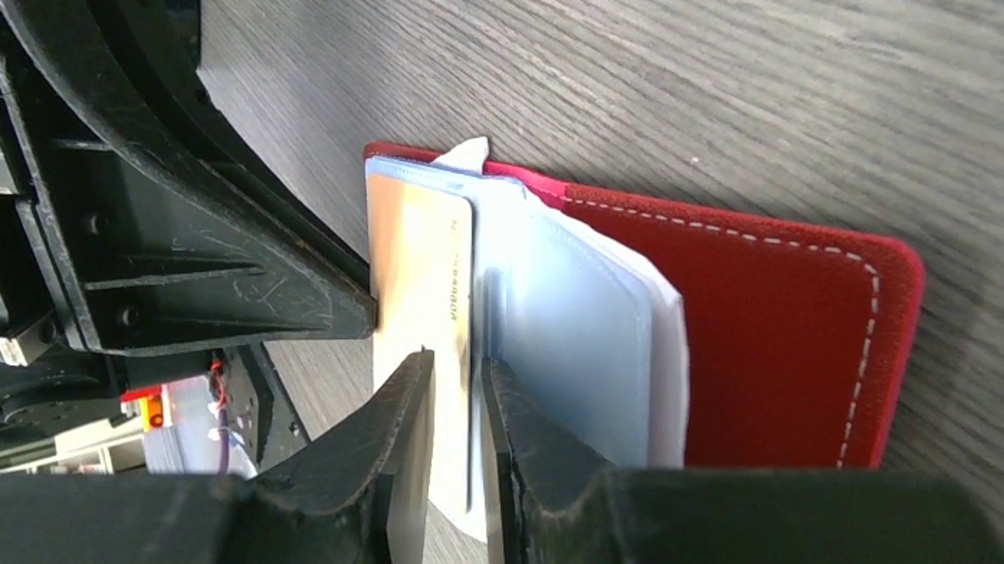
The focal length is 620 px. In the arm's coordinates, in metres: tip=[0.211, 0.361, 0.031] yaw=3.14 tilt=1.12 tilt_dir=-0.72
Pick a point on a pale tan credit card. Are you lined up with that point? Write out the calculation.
Pale tan credit card: pixel (420, 219)
Spot straight below the gripper: (470, 363)
Error right in the image ≈ -0.021 m
Error up in the image ≈ 0.033 m
Image right, in the arm's axes = (cos(yaw), sin(yaw)) = (cos(3.14), sin(3.14)) = (-1.000, 0.002)
Image up, in the arm's axes = (-sin(yaw), cos(yaw)) = (-0.002, -1.000)
Move = error right × image right + error up × image up = -0.021 × (-1.000, 0.002) + 0.033 × (-0.002, -1.000) = (0.021, -0.033) m
Target = tip + move = (0.211, 0.361) + (0.021, -0.033) = (0.232, 0.328) m
Length of the move = √(0.021² + (-0.033)²) = 0.039 m
Lined up (within 0.02 m)? 0.039 ≥ 0.02, so no
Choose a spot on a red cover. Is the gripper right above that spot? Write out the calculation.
Red cover: pixel (801, 294)
Spot straight below the gripper: (470, 363)
Error right in the image ≈ 0.073 m
Error up in the image ≈ 0.031 m
Image right, in the arm's axes = (cos(yaw), sin(yaw)) = (cos(3.14), sin(3.14)) = (-1.000, 0.002)
Image up, in the arm's axes = (-sin(yaw), cos(yaw)) = (-0.002, -1.000)
Move = error right × image right + error up × image up = 0.073 × (-1.000, 0.002) + 0.031 × (-0.002, -1.000) = (-0.073, -0.031) m
Target = tip + move = (0.211, 0.361) + (-0.073, -0.031) = (0.138, 0.330) m
Length of the move = √((-0.073)² + (-0.031)²) = 0.079 m
Lined up (within 0.02 m)? 0.079 ≥ 0.02, so no
